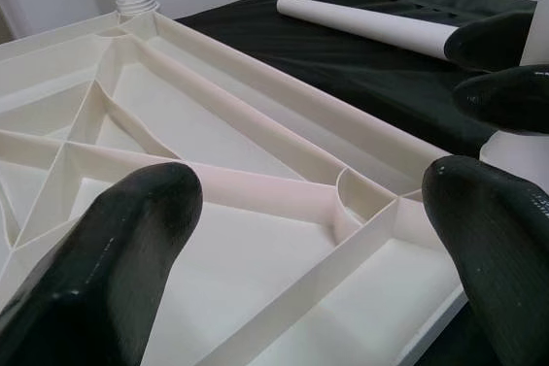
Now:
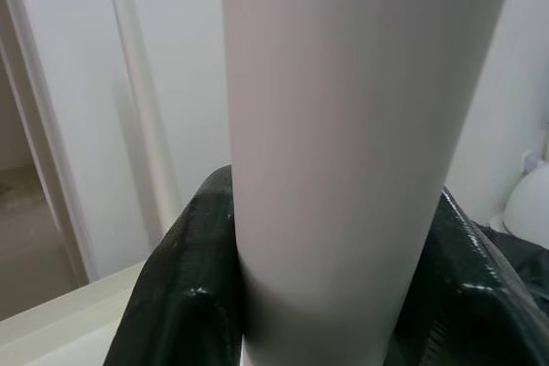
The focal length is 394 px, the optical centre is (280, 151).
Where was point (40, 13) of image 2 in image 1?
out of view
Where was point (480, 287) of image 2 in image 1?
moved
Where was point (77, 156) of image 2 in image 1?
out of view
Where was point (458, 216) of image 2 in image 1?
on the gripper
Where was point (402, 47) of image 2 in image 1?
out of view
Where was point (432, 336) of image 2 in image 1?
on the gripper
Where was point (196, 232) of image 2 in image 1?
on the gripper
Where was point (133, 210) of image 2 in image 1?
out of view
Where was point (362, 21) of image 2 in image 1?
out of view
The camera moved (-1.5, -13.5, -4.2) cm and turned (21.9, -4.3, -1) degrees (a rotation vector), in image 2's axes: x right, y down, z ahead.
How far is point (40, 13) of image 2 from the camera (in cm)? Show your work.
In image 1: out of view, so can't triangulate
Depth by eye ≈ 47.9 cm
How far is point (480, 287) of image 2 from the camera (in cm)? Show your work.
In image 1: it moved, so can't triangulate
Depth by eye ≈ 5.3 cm
